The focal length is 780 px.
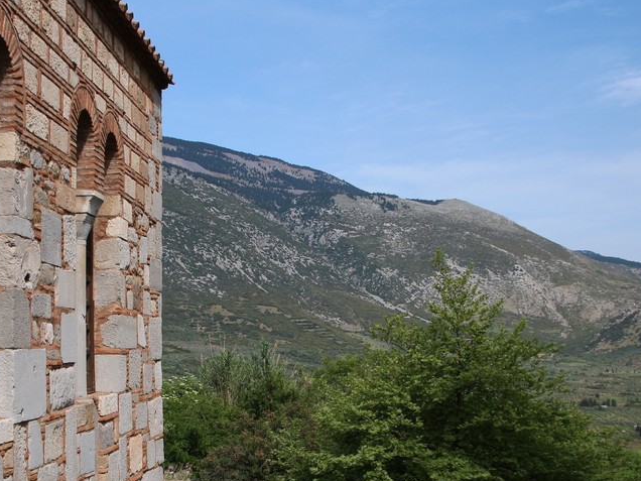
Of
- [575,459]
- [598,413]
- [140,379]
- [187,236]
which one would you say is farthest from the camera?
[187,236]

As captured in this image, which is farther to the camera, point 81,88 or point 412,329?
point 412,329

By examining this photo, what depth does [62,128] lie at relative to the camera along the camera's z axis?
19.4ft

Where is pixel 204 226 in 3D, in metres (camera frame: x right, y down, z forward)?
(-11.82, -1.43, 77.93)

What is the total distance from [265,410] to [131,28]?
2065cm

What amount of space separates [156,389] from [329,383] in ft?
54.2

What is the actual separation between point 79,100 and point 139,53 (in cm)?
199

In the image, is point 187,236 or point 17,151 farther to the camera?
point 187,236

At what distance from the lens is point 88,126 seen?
22.1 feet

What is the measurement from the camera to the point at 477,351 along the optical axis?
57.0ft

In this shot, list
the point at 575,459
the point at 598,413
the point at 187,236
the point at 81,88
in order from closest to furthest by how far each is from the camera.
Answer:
the point at 81,88 → the point at 575,459 → the point at 598,413 → the point at 187,236

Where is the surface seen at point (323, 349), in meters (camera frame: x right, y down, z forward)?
(0.13, 8.85, 63.27)

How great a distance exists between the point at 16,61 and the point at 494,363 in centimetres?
1411

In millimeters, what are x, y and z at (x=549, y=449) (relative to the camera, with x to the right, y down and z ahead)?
(4867, 4492, 17268)

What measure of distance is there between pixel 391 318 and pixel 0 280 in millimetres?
14576

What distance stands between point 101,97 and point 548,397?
13.9 m

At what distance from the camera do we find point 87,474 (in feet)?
20.6

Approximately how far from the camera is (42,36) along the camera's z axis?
555 cm

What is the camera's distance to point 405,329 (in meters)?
18.6

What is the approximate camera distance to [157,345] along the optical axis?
8.92 metres

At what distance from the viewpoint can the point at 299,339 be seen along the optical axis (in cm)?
6547

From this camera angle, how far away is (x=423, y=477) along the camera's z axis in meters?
16.8

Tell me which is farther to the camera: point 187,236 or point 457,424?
point 187,236
